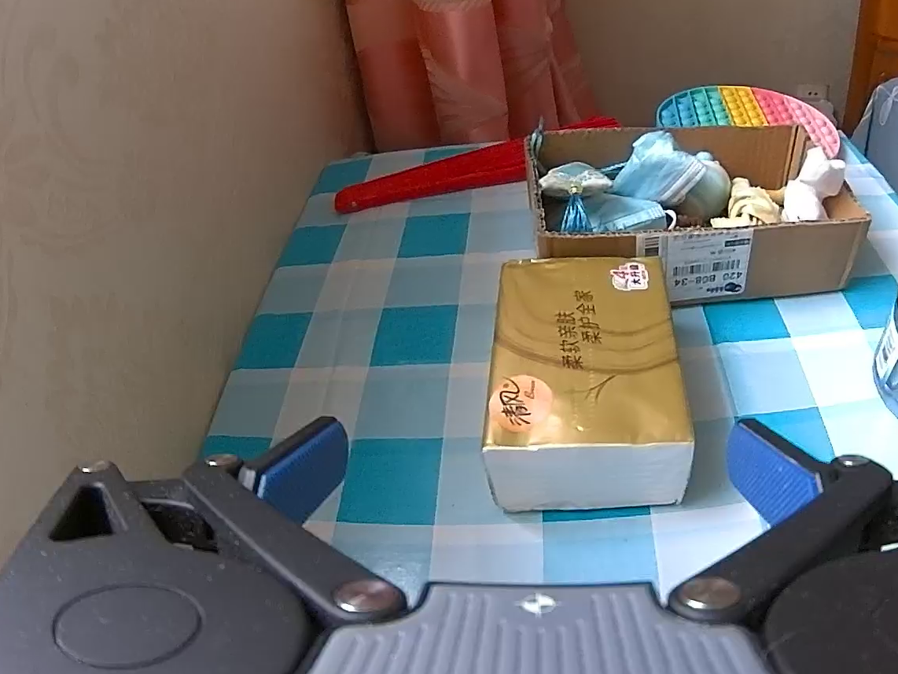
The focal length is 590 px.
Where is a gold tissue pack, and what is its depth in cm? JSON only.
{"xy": [590, 425], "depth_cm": 25.3}
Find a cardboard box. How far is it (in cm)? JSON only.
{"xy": [708, 265], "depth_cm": 36.0}
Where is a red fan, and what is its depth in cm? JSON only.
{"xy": [502, 162], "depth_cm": 52.3}
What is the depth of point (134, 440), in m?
0.260
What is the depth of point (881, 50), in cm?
95.6
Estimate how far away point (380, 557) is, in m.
0.268
